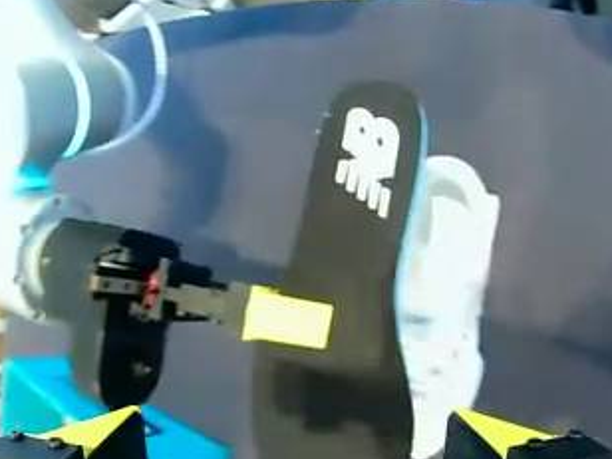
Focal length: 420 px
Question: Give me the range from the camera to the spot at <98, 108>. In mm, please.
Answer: 330 mm.

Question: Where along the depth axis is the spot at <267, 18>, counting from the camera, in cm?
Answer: 59.9 cm.

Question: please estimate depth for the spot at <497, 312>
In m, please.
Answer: 0.395 m.

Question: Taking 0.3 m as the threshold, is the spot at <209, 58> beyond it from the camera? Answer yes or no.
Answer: Yes.

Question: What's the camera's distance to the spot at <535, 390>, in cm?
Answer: 36.0 cm.

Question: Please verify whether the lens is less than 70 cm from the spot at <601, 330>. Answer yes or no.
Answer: Yes.

